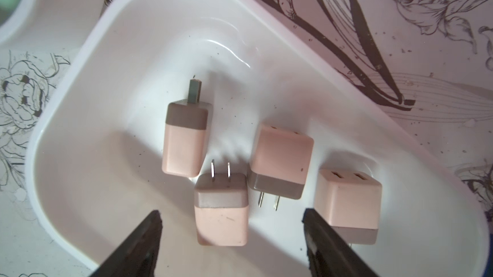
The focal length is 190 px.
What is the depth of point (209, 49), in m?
0.157
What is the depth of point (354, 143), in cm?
16.6
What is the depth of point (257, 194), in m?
0.173
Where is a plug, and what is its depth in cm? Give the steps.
Position in the image: (221, 193)
Edge pixels: (194, 202), (248, 202)
Apparent span = 248 - 194 = 54 px
True span: about 4.0 cm
Distance from the camera = focal length * true span / apparent span = 190 * 4.0 / 54 = 14.1 cm
